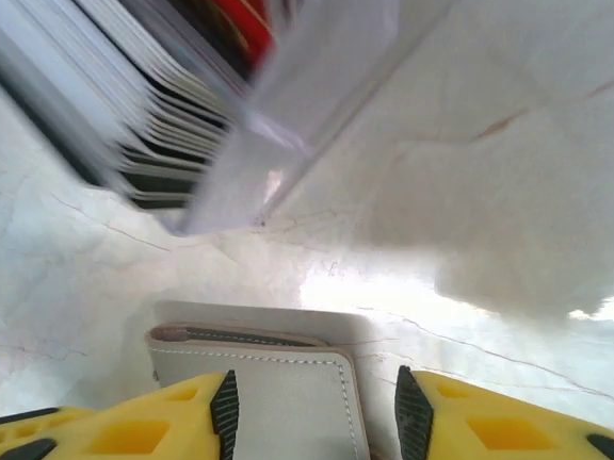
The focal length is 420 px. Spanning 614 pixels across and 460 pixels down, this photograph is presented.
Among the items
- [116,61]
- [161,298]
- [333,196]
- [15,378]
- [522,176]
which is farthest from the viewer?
[15,378]

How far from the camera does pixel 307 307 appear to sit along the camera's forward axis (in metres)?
0.13

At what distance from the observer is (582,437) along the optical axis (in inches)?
2.40

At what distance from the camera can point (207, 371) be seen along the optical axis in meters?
0.14

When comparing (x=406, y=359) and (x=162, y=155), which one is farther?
(x=406, y=359)

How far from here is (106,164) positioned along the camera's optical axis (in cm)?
6.6

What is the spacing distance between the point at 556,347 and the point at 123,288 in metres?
0.15

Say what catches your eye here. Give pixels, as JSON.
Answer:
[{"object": "clear rack", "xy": [314, 85]}]

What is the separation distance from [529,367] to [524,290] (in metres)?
0.02

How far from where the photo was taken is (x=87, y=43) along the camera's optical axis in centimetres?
6.2

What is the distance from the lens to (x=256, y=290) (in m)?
0.14

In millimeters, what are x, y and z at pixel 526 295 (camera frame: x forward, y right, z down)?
(103, 55, 16)

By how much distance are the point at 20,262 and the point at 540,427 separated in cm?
21.4

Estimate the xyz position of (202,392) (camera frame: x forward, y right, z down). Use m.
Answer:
(0.078, -0.020, 0.030)

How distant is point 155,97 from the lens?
62 millimetres

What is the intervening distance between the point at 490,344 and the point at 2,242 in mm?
211

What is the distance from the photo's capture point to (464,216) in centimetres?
10.4

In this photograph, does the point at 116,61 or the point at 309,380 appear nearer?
the point at 116,61
